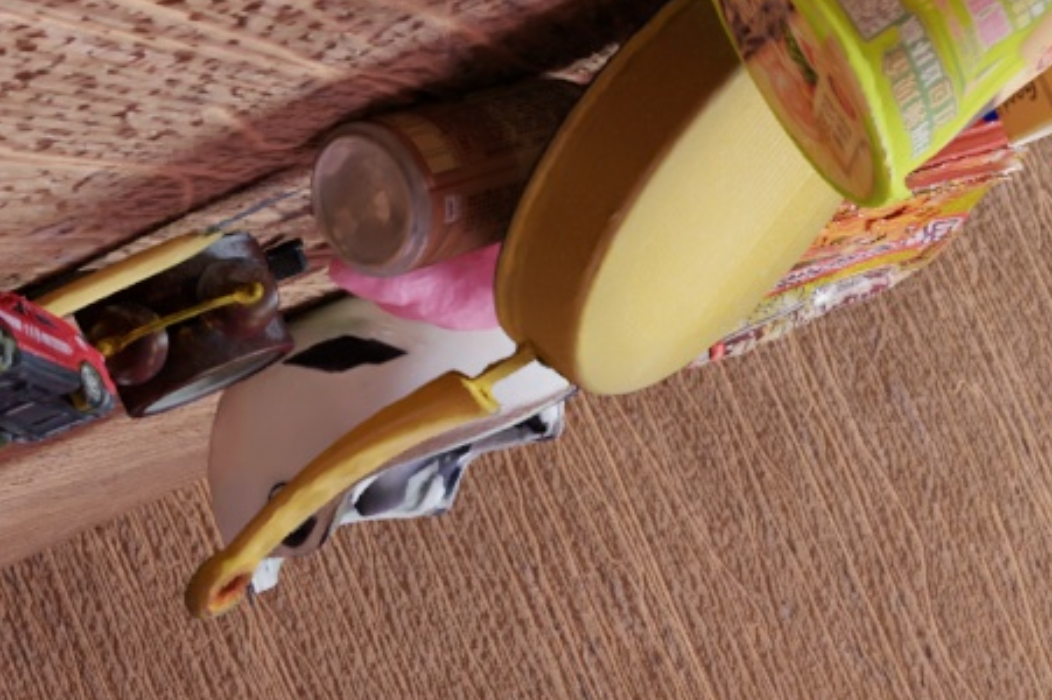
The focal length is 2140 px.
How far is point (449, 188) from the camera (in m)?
0.779
